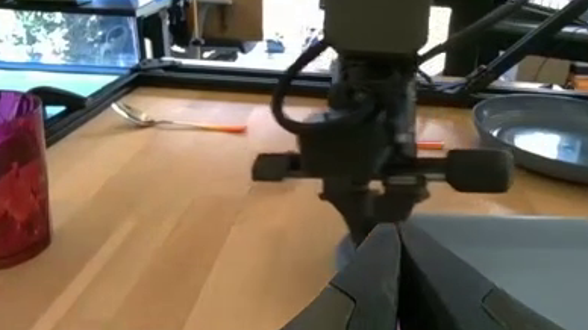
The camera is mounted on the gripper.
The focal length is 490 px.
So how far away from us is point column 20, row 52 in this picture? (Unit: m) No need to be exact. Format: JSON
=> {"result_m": 3.79}
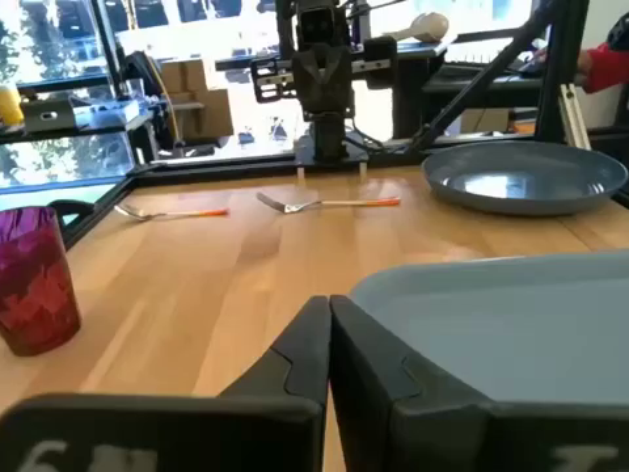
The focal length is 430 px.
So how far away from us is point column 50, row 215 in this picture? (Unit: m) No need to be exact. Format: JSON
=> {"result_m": 0.37}
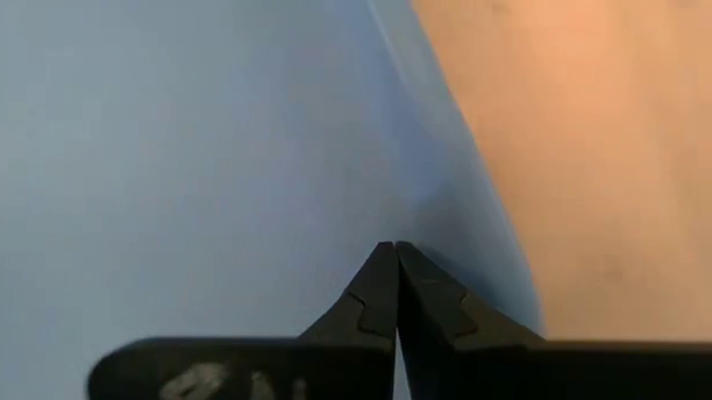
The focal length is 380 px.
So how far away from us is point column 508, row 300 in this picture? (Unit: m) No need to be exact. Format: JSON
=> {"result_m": 0.11}
